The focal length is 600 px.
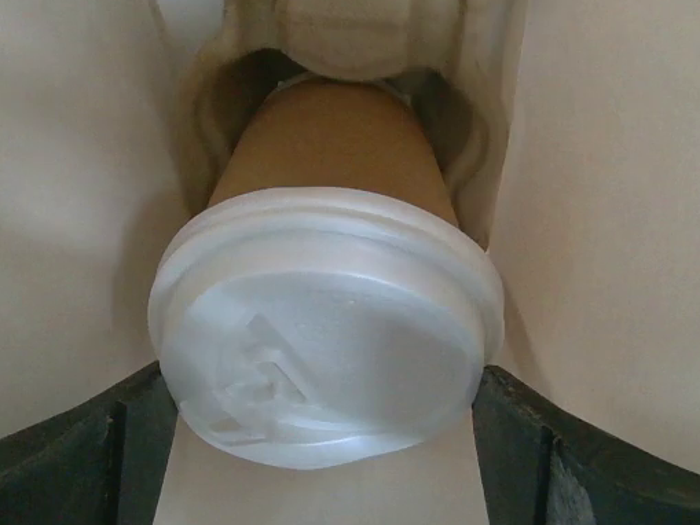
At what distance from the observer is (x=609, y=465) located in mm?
76

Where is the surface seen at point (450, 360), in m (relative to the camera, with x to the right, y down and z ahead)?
(0.023, 0.023, 0.135)

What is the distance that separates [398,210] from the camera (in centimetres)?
12.5

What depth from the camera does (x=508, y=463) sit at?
111mm

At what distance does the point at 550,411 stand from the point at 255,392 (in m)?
0.07

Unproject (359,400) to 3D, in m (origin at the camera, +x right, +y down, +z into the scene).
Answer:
(0.002, 0.034, 0.146)

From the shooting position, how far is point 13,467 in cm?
7.5

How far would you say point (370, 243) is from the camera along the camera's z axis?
0.410 feet

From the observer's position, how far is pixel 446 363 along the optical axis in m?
0.14

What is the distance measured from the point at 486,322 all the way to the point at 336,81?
108mm

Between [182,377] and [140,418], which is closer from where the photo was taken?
[140,418]

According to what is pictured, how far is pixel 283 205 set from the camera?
0.12 meters

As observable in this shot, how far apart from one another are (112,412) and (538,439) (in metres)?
0.07

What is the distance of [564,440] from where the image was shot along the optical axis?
8.6 centimetres

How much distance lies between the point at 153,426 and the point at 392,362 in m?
0.05

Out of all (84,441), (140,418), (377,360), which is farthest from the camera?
(377,360)

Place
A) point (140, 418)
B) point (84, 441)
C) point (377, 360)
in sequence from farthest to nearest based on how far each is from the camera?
point (377, 360) → point (140, 418) → point (84, 441)

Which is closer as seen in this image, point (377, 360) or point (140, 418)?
point (140, 418)

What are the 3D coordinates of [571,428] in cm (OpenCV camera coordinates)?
(3.5, 2.6, 9.2)

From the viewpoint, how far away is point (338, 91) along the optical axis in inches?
7.85

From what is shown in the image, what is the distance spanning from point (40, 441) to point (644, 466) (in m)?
0.08
